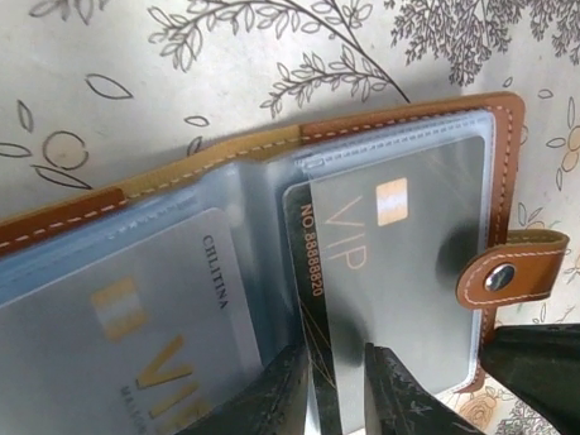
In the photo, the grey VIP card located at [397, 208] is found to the right of the gripper.
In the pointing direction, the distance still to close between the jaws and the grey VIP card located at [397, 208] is 0.7 inches.
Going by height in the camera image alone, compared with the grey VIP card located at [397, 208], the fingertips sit lower.
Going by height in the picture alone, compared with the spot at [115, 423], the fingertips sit higher.
